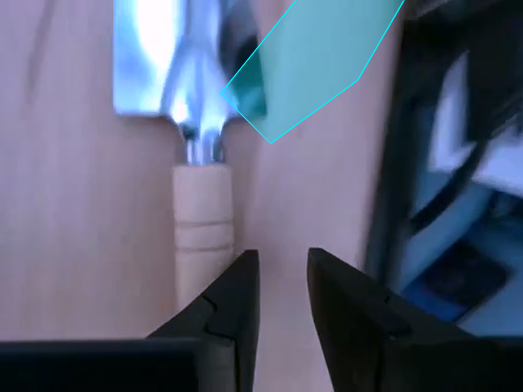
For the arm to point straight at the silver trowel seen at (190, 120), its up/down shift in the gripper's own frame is 4 cm up.
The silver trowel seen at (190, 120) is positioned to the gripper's left.
